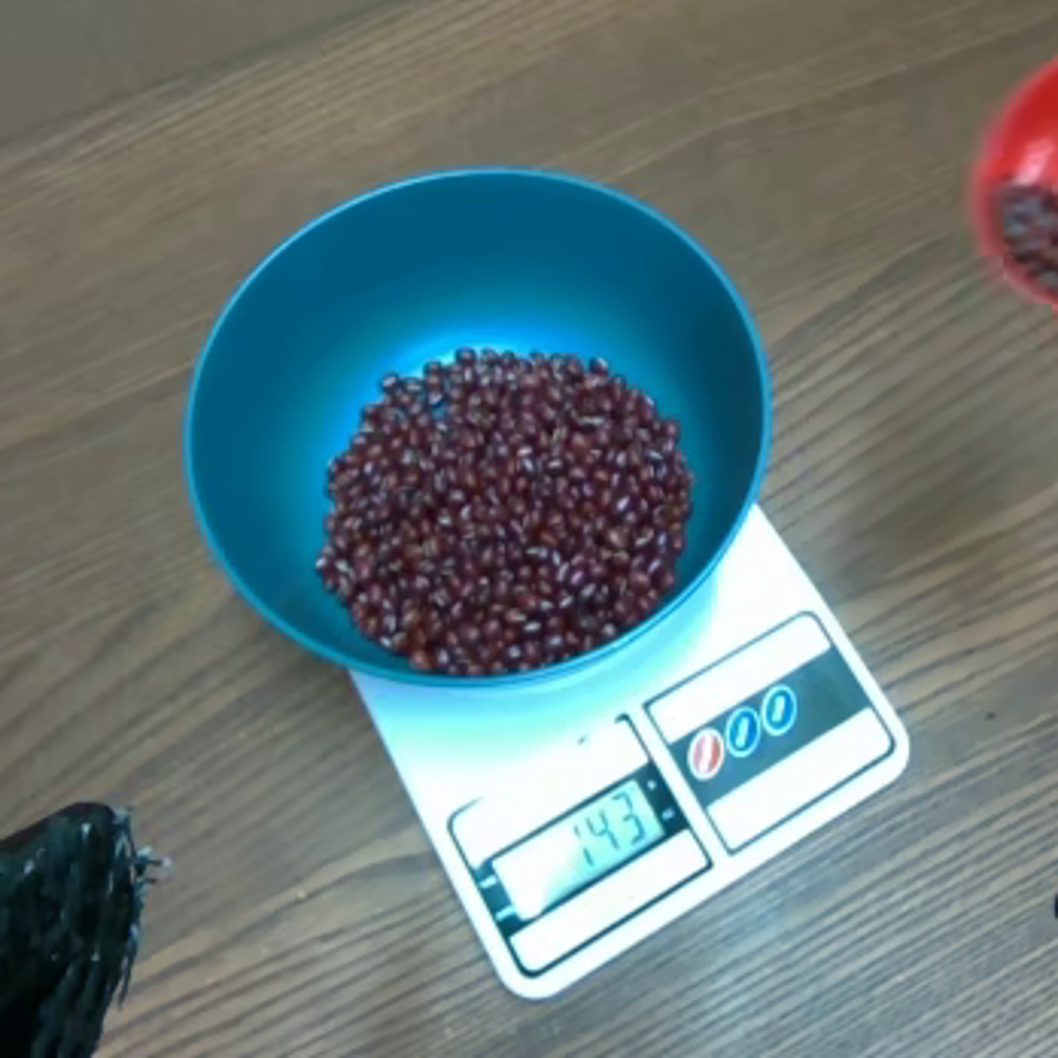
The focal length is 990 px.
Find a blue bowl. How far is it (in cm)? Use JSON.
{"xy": [481, 256], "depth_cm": 33.9}
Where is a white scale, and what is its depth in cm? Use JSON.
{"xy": [618, 785], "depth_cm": 32.1}
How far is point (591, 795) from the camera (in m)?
0.32
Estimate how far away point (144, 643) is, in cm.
36.0
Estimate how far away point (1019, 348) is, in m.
0.41
